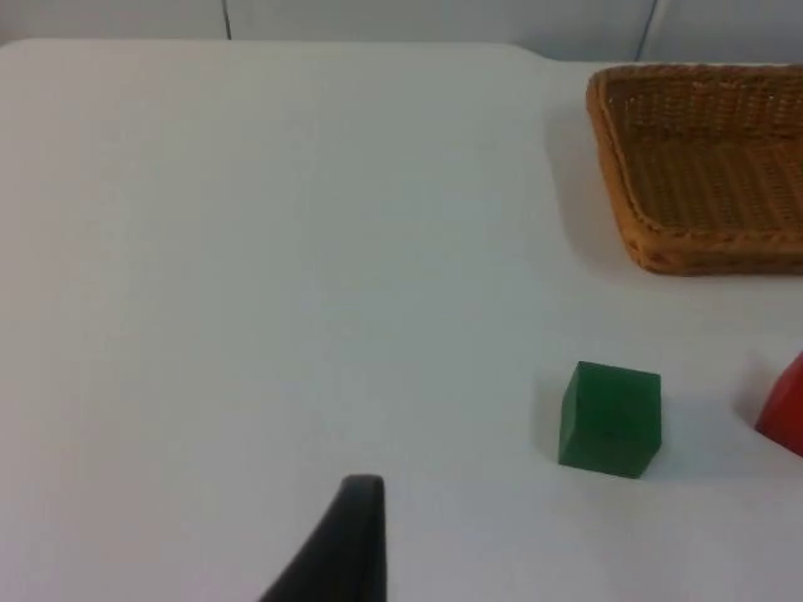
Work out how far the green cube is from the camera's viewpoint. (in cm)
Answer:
44.8 centimeters
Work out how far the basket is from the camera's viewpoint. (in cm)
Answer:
51.5 centimeters
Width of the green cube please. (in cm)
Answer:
6.1 centimeters
